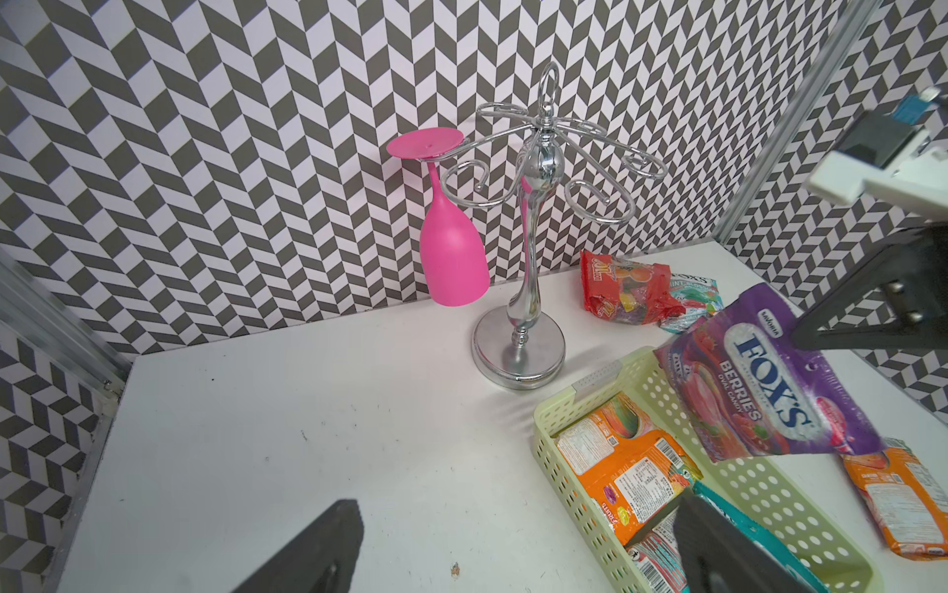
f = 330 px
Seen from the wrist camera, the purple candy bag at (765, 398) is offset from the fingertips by 22.7 centimeters right.
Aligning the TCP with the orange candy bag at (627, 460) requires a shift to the right.
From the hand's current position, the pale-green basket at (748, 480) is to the right.
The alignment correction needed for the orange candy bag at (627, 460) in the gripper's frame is 15.8 centimeters right and 25.5 centimeters down.
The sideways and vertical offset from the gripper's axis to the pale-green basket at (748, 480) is 27.7 centimeters right and 23.4 centimeters down.
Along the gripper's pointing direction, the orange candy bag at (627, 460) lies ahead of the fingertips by 24.1 centimeters.
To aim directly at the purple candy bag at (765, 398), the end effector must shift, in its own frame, down.
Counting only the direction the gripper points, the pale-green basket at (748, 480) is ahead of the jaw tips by 19.5 centimeters.
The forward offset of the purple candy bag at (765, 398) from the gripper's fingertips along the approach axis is 16.5 centimeters.
